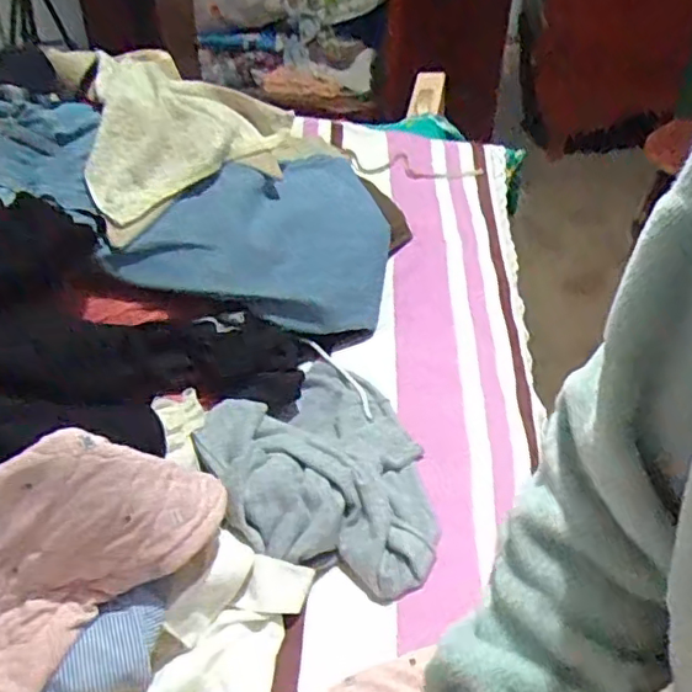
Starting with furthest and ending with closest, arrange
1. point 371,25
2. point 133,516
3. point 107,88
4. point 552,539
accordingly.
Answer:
point 371,25
point 107,88
point 133,516
point 552,539

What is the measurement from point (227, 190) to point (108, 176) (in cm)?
13.5

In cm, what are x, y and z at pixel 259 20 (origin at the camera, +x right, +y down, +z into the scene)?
(-28.2, -105.7, 236.4)

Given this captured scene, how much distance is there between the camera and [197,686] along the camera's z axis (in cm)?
60.4

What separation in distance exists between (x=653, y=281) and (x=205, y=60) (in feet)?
7.174

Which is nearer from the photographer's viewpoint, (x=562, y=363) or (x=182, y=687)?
(x=182, y=687)

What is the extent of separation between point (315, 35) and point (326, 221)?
1.636 m

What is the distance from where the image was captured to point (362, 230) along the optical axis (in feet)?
3.413

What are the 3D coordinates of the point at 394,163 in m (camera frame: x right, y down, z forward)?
(0.084, -0.314, 1.252)

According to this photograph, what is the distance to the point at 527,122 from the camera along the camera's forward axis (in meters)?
2.688

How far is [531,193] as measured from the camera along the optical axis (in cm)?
257.0

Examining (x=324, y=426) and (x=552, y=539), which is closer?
(x=552, y=539)

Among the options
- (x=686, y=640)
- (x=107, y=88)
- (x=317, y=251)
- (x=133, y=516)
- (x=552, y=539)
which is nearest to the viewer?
(x=686, y=640)

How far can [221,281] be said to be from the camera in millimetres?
830

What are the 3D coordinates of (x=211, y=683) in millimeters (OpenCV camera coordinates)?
(-113, 283, 610)

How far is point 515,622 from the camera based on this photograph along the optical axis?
341mm

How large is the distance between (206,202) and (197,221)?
2.9 cm

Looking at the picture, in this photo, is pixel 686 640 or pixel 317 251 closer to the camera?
pixel 686 640

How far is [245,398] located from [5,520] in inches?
12.63

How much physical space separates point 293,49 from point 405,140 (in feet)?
4.263

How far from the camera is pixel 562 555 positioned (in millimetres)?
332

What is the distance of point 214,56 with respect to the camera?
2189mm

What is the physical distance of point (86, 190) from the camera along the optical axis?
0.799 metres
